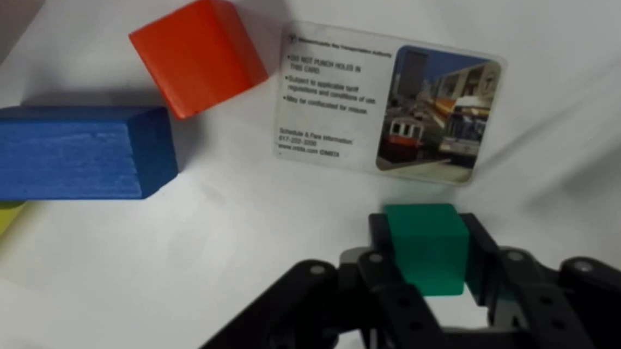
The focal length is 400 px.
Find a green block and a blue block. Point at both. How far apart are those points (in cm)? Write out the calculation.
Green block: at (429, 232), depth: about 14.9 cm
Blue block: at (80, 151), depth: about 13.4 cm
Difference in the image plane: about 12.4 cm
Depth difference = 14.9 - 13.4 = 1.5 cm
Total distance = sqrt(difference in the image plane^2 + depth difference^2) = sqrt(12.4^2 + 1.5^2) = 12.5 cm
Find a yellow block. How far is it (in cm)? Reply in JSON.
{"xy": [11, 207], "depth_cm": 15.6}
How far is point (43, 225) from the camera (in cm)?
17.9
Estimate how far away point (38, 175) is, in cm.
13.7
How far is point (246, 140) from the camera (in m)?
0.163
